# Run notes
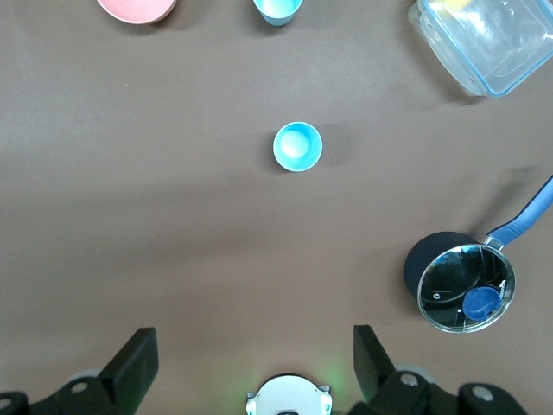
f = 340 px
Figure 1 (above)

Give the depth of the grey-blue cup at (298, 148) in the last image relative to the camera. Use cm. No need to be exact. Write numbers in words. fifty-nine centimetres
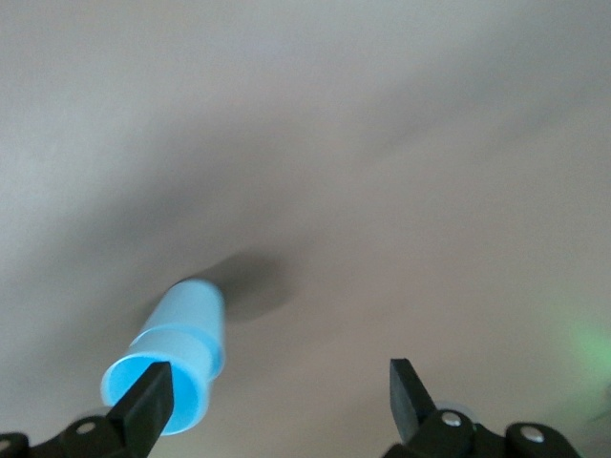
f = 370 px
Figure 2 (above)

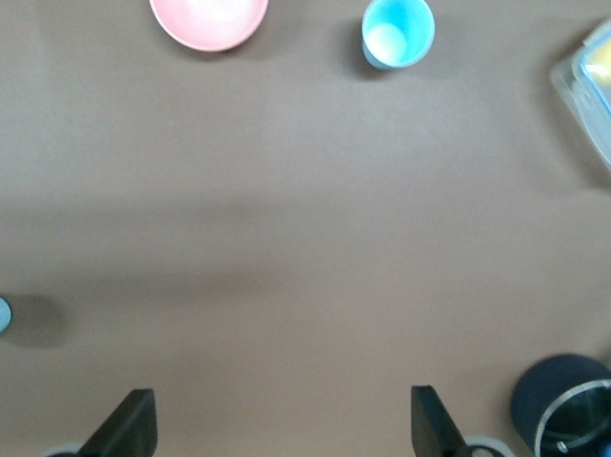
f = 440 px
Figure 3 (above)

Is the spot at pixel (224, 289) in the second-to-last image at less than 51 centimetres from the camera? yes
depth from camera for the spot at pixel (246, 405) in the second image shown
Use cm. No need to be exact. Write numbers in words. forty-six centimetres
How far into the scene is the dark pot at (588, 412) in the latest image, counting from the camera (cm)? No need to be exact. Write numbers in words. fifty-six centimetres
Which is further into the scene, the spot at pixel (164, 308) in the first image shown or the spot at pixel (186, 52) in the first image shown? the spot at pixel (164, 308) in the first image shown
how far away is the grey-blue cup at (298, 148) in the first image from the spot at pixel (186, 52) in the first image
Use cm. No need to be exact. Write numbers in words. twenty-five centimetres
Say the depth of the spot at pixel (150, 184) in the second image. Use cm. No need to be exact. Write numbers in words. thirty-three centimetres
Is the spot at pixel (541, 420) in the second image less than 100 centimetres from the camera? yes
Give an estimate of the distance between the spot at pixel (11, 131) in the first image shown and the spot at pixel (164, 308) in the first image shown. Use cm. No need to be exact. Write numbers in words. forty-three centimetres
